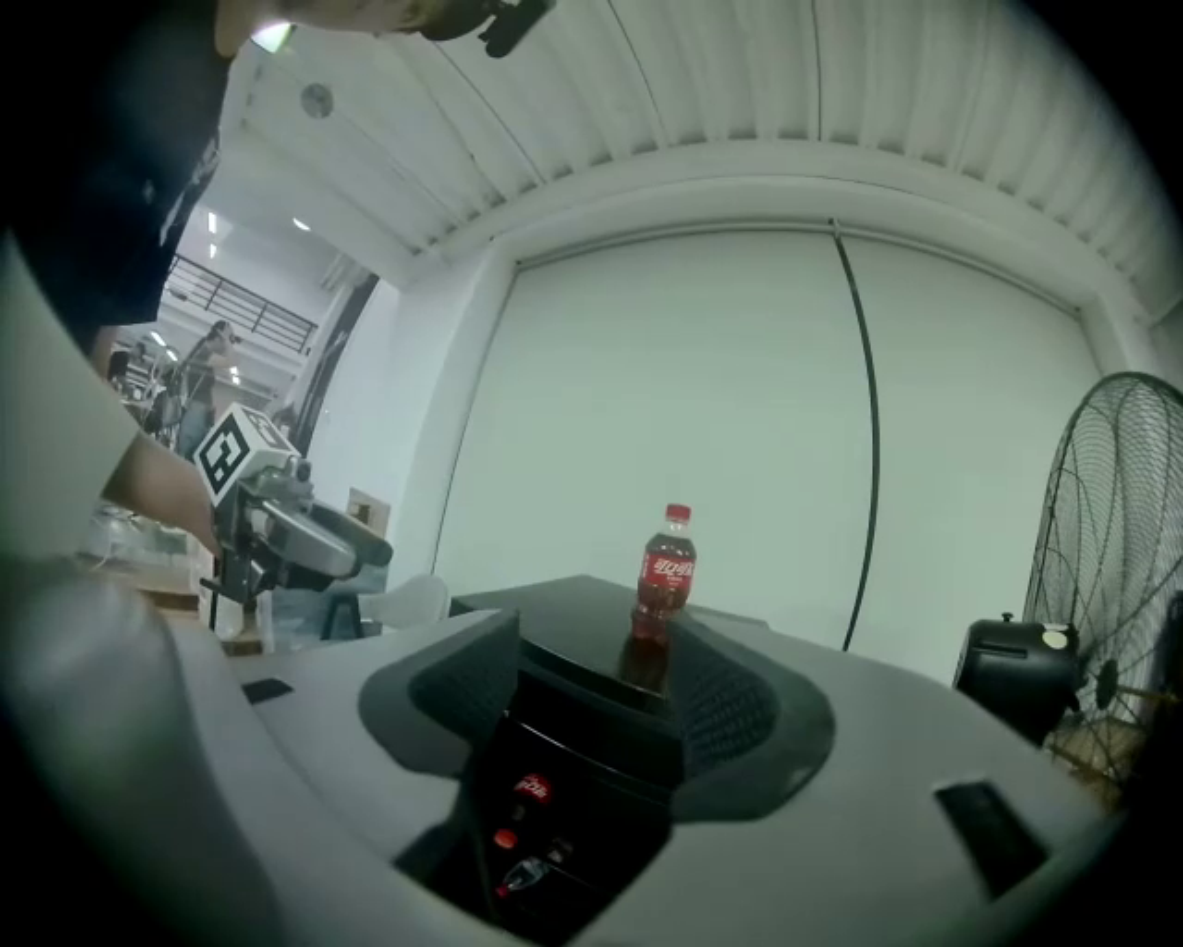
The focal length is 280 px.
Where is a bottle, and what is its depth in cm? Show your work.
Position in the image: (668, 566)
Opposite edges: (657, 618), (681, 506)
Size in the image = √((681 − 657)² + (618 − 506)²) = 115 px
Actual size ≈ 12.8 cm
Distance = focal length × actual size / size in the image = 280 × 12.8 / 115 = 31.2 cm
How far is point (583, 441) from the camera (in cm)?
105.7
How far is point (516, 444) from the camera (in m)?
1.190
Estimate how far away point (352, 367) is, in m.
1.949
